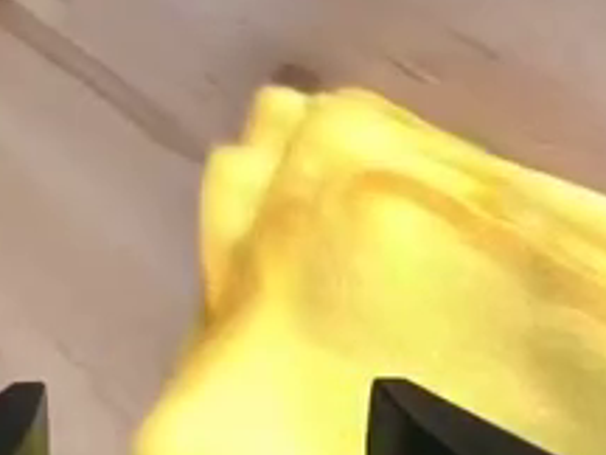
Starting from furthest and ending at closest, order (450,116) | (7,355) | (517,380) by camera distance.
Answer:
(7,355)
(450,116)
(517,380)

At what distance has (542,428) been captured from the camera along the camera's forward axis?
0.202 meters

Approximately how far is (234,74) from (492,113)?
78 mm

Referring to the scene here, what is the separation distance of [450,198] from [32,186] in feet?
0.524

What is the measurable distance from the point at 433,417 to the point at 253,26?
0.597 feet

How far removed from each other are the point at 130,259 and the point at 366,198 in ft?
0.306

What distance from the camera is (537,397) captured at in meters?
0.203

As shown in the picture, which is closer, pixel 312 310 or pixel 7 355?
pixel 312 310

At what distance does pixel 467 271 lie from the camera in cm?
20.8

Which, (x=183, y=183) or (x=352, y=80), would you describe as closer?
(x=352, y=80)

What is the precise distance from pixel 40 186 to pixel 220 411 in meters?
0.120

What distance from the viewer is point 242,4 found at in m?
0.264

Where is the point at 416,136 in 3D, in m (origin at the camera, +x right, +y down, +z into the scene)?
(0.025, -0.021, 0.221)

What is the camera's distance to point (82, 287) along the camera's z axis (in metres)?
0.291

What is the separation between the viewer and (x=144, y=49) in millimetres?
284

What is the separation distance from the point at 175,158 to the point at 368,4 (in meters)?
0.072

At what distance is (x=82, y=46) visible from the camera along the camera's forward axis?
30.1cm

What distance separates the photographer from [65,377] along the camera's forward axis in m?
0.292

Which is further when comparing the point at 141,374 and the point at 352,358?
the point at 141,374

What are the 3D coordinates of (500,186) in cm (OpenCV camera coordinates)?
(4.1, -0.8, 20.8)

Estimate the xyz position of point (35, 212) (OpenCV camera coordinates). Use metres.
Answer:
(-0.094, -0.006, 0.308)

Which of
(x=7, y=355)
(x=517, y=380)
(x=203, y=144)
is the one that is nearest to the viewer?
(x=517, y=380)

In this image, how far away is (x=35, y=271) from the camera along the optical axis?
0.306m
